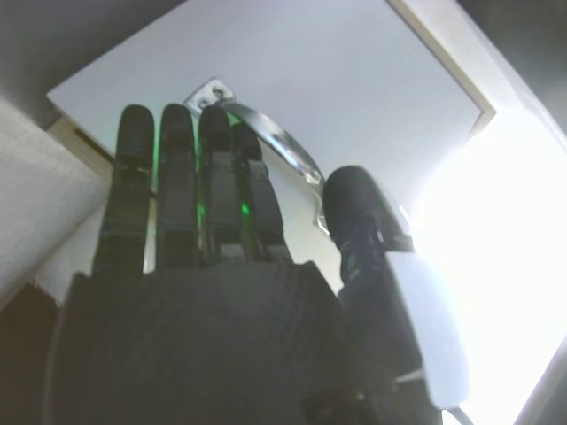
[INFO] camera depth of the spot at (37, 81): 6.7in
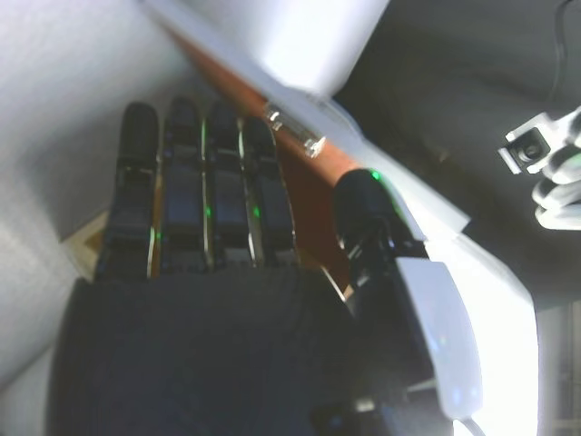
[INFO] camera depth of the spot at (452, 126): 28.5in
